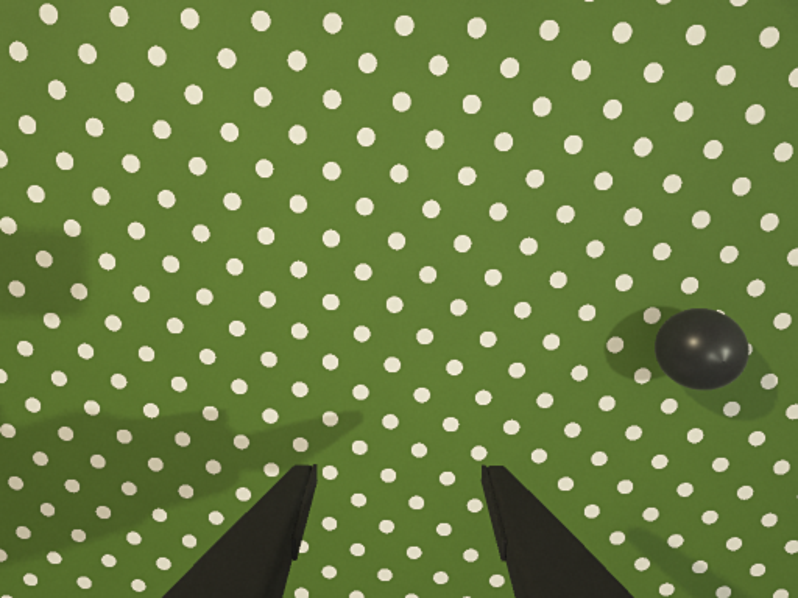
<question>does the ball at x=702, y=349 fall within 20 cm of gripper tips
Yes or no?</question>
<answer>yes</answer>
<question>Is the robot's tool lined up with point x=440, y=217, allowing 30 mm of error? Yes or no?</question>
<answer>no</answer>
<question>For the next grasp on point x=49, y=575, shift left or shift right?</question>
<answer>left</answer>
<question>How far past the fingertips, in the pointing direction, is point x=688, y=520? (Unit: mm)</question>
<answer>56</answer>
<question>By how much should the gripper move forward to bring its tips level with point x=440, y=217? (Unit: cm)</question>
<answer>6.0</answer>
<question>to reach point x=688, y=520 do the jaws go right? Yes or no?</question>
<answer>yes</answer>
